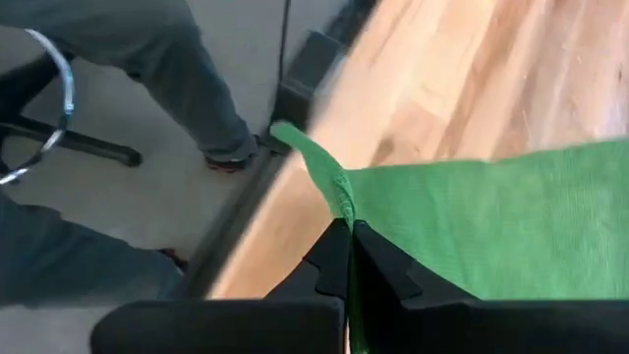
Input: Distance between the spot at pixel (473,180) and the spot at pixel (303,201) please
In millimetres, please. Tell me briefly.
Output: Roughly 131 mm in a straight line.
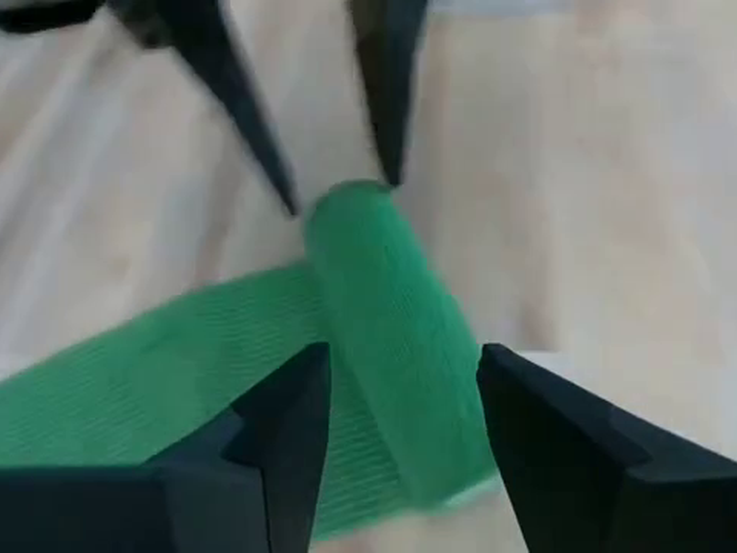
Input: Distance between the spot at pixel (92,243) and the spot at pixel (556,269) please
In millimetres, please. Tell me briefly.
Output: Roughly 198 mm in a straight line.
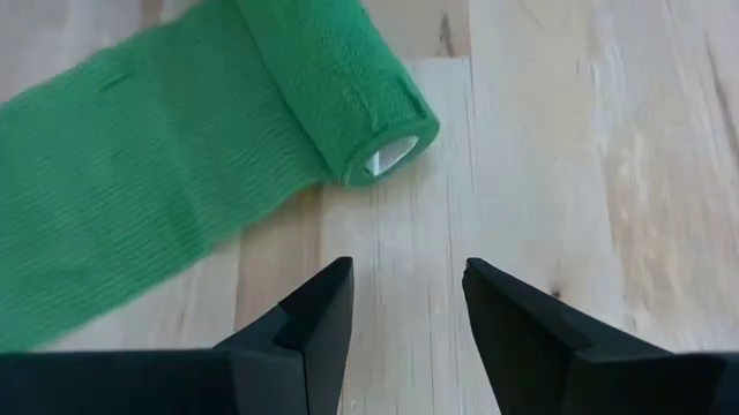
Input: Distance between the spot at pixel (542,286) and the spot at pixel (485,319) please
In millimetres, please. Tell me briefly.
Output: Roughly 47 mm in a straight line.
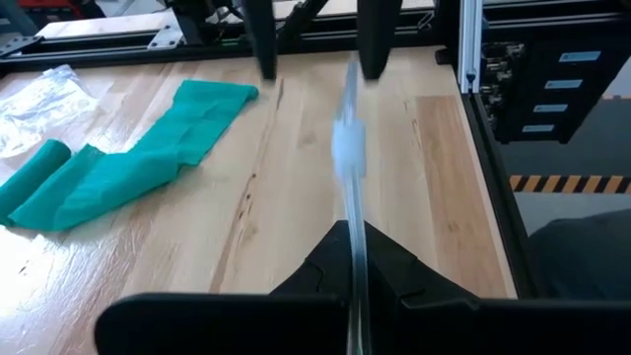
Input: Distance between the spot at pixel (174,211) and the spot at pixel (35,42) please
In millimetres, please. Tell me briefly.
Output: Roughly 517 mm in a straight line.
